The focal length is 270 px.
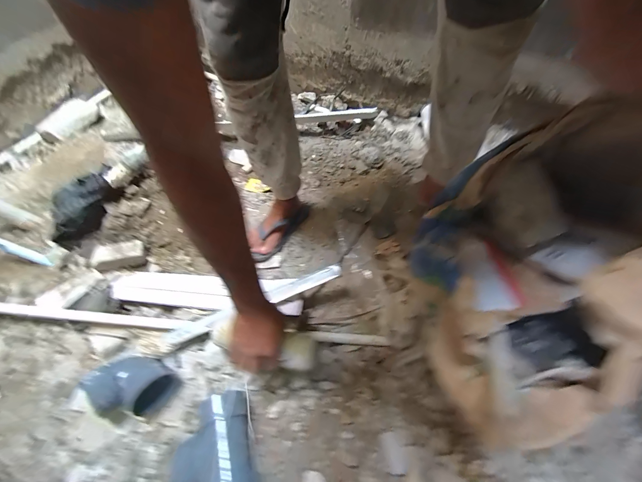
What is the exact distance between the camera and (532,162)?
1.113ft

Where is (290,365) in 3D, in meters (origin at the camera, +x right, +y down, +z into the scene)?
(-0.058, 0.234, 0.519)

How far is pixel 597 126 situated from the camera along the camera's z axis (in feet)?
0.91

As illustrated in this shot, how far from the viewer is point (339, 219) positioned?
815 mm

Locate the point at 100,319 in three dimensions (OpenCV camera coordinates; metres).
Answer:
(-0.592, 0.209, 0.735)

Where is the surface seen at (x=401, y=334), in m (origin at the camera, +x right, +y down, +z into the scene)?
(0.187, 0.219, 0.641)

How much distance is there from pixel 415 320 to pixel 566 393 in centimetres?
41.5

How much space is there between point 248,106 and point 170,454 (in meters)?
0.75

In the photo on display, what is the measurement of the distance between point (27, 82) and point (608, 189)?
1.93 metres

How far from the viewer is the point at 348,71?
1.03 metres

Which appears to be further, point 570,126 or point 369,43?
point 369,43

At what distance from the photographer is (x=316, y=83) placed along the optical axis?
3.795 ft

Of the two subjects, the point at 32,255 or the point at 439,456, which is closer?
the point at 439,456

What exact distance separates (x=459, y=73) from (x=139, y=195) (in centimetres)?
101.1

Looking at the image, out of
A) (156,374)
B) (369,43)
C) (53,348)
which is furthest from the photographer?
(369,43)

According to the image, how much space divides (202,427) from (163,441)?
0.535 feet

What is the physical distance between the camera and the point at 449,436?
535mm

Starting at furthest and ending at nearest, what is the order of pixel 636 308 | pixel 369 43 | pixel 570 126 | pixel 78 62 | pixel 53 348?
pixel 78 62, pixel 369 43, pixel 53 348, pixel 570 126, pixel 636 308

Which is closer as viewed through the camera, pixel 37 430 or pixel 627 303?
pixel 627 303

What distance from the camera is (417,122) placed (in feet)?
3.27

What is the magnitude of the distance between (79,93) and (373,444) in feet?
6.21

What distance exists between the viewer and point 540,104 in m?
0.80

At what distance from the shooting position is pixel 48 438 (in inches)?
24.26
